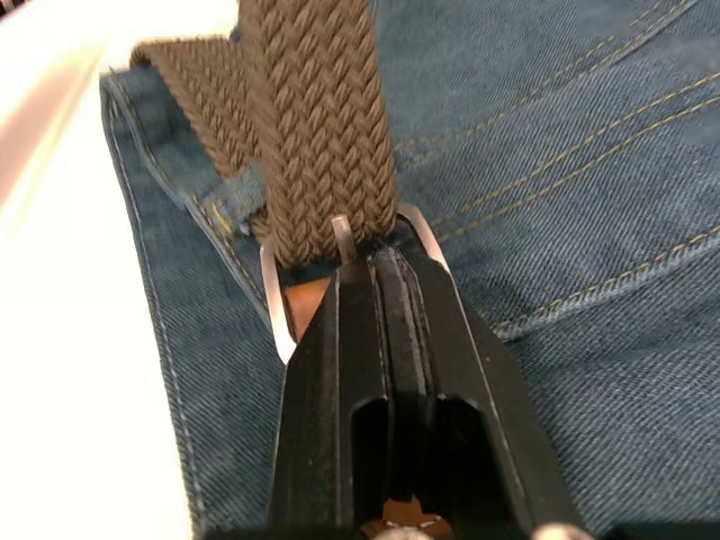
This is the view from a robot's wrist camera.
If I'm looking through this camera, how far away is the spot at pixel (674, 207)? Round it. Reply in plain English.
It's roughly 4 in from the lens.
What's the camera's distance to the buckle at (271, 295)? Round it. Reply in plain English.
4 in, roughly.
Measure the straight-line distance from the spot at pixel (340, 20) to the spot at pixel (563, 325). Round it. Reply in plain English.
It's about 3 in.
checking depth order, the spot at pixel (421, 291) or the spot at pixel (582, 219) nearer the camera? Reply in plain English.
The spot at pixel (421, 291), I think.
does the spot at pixel (340, 20) sit further than 2 in away from the lens
Reply YES or NO.
YES
Depth-wise, the spot at pixel (563, 325) or the spot at pixel (376, 359): which comes first? Reply in plain English.
That would be the spot at pixel (376, 359).
Need depth of the spot at pixel (647, 432) from the camera. Round it. Reply in plain English.
Looks like 3 in.
How far apart are the spot at pixel (647, 432) and the buckle at (271, 295) in real space, point to point? Round it. Reply in plain English.
It comes to 3 in.
